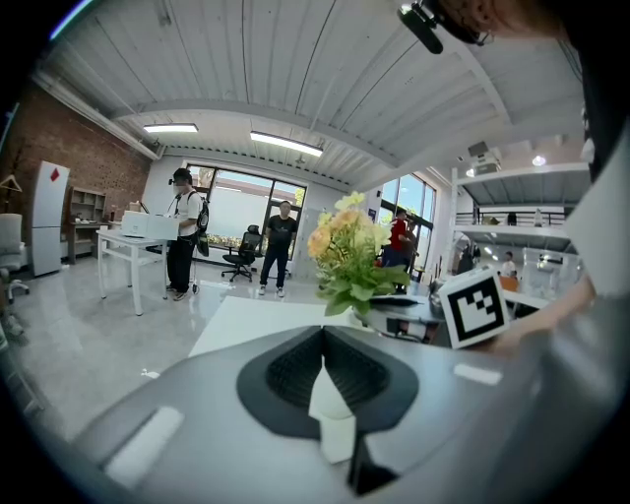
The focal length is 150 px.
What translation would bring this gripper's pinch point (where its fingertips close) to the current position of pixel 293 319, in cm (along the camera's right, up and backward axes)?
(-10.8, -21.1, -44.2)

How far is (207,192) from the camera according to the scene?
10.826 ft

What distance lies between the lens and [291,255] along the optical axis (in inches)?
163.58

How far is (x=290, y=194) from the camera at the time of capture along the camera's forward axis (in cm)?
400.3

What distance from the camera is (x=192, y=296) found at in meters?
1.760

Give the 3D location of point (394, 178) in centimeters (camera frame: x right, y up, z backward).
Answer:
(152.6, 150.6, -265.7)

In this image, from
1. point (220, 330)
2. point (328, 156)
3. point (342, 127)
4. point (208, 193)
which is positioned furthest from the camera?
point (208, 193)

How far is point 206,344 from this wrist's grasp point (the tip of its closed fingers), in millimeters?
411

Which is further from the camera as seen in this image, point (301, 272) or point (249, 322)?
point (301, 272)

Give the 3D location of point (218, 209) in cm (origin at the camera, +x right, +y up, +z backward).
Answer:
(-271.8, 116.8, -346.6)

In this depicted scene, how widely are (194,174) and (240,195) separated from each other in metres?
1.530

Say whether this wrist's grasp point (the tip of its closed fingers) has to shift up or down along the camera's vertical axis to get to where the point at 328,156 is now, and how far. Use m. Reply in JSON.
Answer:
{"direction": "up", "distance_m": 2.110}

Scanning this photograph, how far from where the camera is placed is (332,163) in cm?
312.7

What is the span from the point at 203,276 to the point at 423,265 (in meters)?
7.588

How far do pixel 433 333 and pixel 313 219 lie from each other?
3.516 meters

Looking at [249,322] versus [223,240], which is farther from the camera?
[223,240]

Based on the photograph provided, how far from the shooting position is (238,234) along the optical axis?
12.163 feet

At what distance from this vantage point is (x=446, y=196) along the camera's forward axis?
5.309 metres

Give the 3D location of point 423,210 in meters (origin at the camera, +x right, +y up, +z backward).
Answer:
(4.457, 1.810, -5.455)

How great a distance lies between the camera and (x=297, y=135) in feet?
7.456

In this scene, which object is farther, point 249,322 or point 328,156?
point 328,156

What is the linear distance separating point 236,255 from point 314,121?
2857 mm

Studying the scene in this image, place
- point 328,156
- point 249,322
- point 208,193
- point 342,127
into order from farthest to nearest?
point 208,193
point 328,156
point 342,127
point 249,322

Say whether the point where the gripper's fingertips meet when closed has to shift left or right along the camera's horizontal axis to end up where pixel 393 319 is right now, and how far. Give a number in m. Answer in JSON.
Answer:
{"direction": "right", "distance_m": 0.085}

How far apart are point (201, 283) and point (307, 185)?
3.460 metres

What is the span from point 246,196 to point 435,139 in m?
4.251

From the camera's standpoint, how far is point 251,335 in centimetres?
40.4
